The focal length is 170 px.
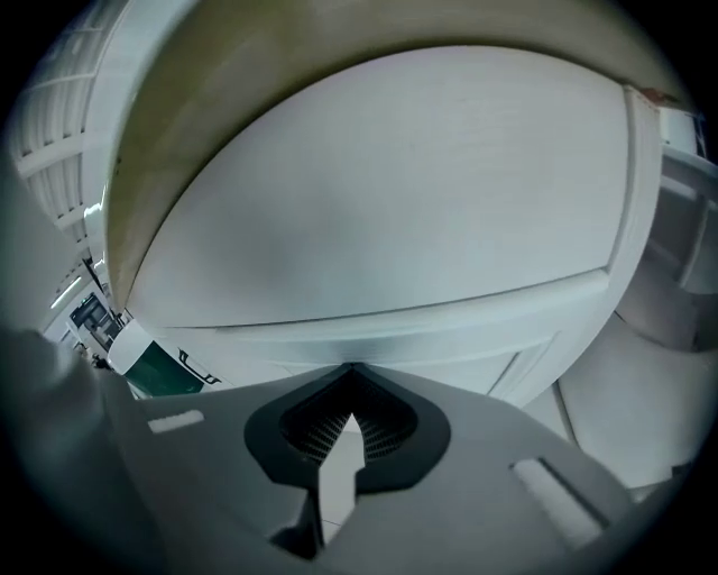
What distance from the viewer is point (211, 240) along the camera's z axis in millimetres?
81

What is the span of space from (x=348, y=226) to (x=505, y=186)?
0.197 feet

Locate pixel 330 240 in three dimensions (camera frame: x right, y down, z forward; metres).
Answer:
(-0.012, -0.016, 0.069)

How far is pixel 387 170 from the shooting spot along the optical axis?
1.97 inches

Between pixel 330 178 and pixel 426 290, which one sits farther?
pixel 426 290

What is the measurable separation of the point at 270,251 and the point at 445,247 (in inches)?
3.10

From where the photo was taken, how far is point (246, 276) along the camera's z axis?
90 mm

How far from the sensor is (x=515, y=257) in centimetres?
5.7

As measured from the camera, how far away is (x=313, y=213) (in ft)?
0.207

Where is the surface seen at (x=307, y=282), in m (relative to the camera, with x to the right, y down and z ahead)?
(-0.026, 0.001, 0.084)

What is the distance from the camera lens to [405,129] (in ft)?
0.137

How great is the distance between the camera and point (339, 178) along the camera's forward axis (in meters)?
0.054

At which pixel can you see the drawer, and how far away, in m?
(394, 225), 0.061 m

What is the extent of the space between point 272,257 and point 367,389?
0.089 meters

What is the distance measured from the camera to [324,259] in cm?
7.4

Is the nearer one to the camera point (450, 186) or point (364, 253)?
point (450, 186)

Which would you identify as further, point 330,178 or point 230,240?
point 230,240

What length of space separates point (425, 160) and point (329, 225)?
4.2 cm
